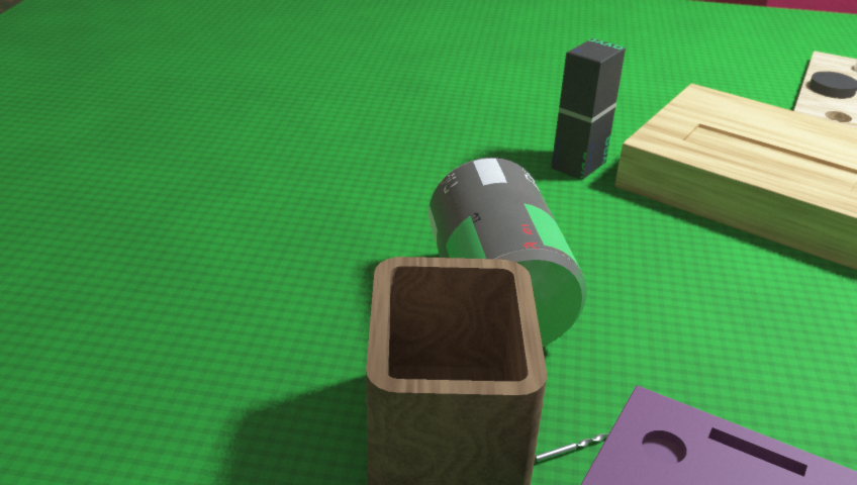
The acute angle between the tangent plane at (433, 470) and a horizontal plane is 90°.
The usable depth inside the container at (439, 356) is 6.8 cm.
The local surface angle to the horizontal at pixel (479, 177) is 15°.
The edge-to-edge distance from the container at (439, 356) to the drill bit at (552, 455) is 0.4 cm.
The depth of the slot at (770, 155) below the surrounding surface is 0.3 cm.
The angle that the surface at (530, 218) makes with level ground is 14°.
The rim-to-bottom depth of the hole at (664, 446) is 0.5 cm.
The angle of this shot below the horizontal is 34°.
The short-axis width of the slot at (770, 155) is 3.7 cm.
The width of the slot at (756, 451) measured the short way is 0.7 cm.
